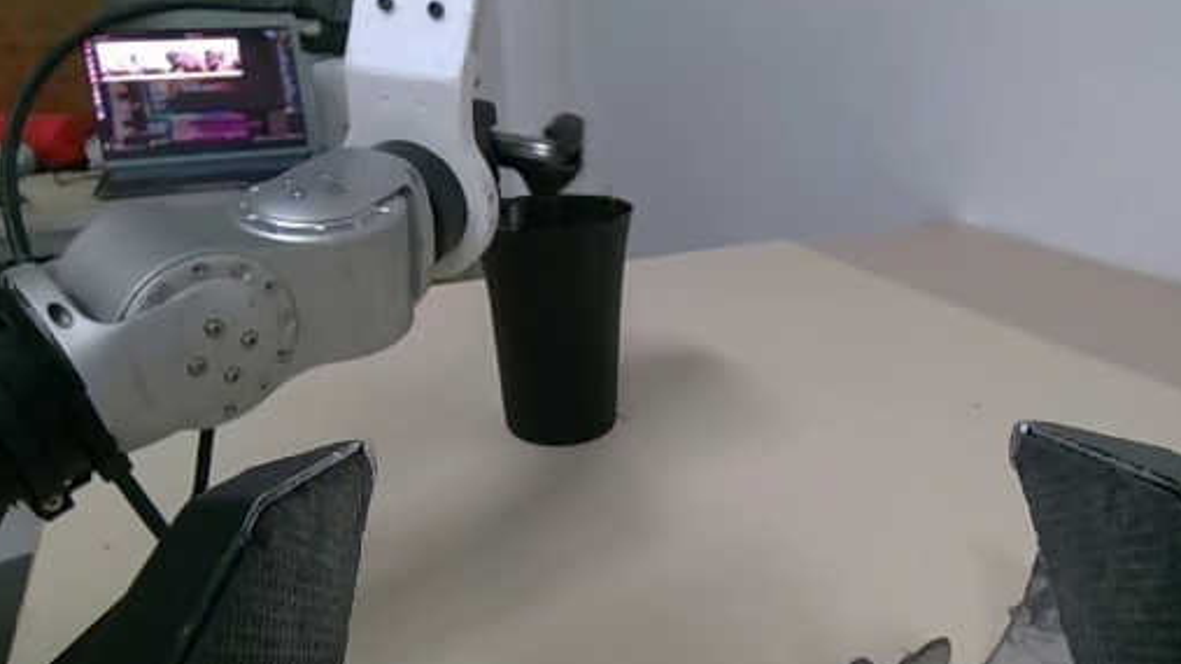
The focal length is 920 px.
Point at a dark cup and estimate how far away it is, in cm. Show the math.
Pixel: (574, 359)
Endpoints: (493, 314), (618, 324)
Size in pixels = √((618 - 493)² + (324 - 314)²) = 125 px
Actual size ≈ 6.1 cm
Depth = focal length × actual size / size in pixels = 920 × 6.1 / 125 = 44.9 cm
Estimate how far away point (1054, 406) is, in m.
0.490
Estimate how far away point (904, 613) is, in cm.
33.0
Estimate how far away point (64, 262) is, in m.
0.246
